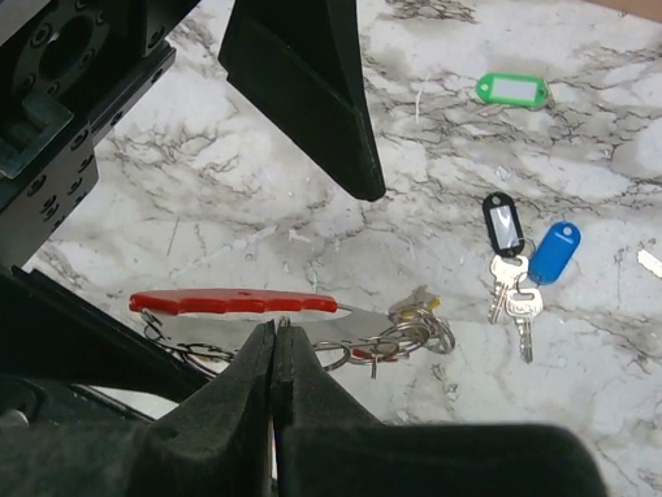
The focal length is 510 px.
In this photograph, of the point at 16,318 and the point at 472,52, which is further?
the point at 472,52

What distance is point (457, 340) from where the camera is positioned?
1.222 feet

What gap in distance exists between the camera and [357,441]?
3.3cm

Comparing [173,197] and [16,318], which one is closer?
[16,318]

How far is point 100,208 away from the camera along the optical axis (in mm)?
411

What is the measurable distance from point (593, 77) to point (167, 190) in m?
0.331

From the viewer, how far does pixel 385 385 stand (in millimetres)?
374

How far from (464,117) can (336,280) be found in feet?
0.504

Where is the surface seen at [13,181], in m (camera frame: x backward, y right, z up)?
(-0.110, -0.071, 0.015)

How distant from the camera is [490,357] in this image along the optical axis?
36.9 centimetres

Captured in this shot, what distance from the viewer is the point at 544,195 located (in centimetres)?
37.8

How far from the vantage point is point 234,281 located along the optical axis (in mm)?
394

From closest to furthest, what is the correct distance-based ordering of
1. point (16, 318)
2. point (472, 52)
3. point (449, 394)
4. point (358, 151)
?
point (16, 318), point (358, 151), point (449, 394), point (472, 52)

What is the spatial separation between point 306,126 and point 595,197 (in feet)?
0.913

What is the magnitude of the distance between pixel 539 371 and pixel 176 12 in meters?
0.336

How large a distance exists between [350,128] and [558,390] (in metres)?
0.286

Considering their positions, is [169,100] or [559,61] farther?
[169,100]

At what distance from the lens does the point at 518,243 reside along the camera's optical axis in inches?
14.64

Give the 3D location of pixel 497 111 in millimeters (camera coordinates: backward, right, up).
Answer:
(-387, 122, 101)

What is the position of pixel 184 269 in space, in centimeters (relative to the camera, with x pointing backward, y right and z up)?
(-39.9, -11.6, -1.7)

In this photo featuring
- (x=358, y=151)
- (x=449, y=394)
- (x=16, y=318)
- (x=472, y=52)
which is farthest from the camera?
(x=472, y=52)

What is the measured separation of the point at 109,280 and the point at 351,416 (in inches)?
14.62

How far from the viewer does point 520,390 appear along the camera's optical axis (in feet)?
1.196
